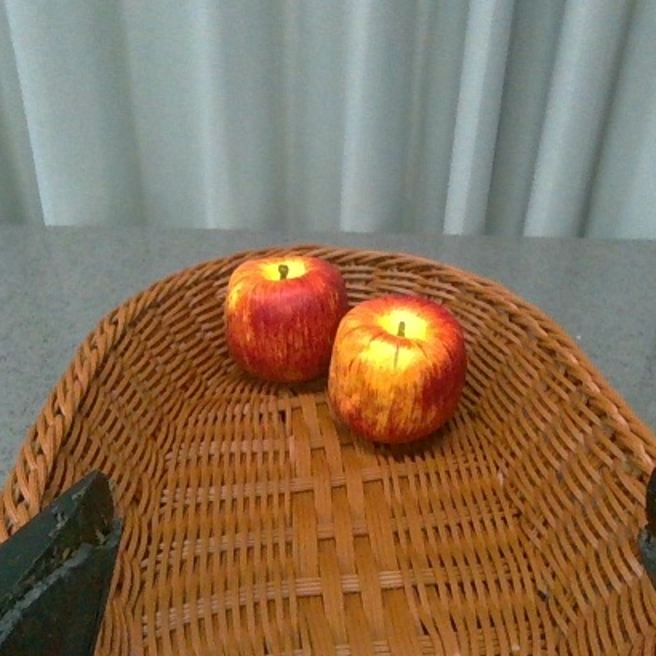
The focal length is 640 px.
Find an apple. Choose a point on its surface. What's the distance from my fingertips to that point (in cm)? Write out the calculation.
Where the fingertips would meet: pixel (375, 459), depth ≈ 10.2 cm
Apple: pixel (397, 373), depth ≈ 28.5 cm
Forward = object depth − fingertip depth = 28.5 − 10.2 = 18.3 cm
Right of the fingertips ≈ 2.9 cm
Down from the fingertips ≈ -0.5 cm
Distance = √(forward² + right² + down²) = √(18.3² + 2.9² + (-0.5)²) = 18.5 cm
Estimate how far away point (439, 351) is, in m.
0.291
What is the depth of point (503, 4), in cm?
53.2
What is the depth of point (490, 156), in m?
0.604
